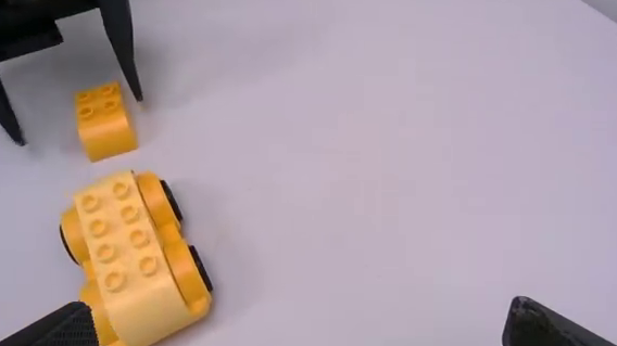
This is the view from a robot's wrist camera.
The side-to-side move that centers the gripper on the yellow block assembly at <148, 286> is 3 in left.
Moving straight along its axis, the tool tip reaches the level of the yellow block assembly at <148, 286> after 3 in.
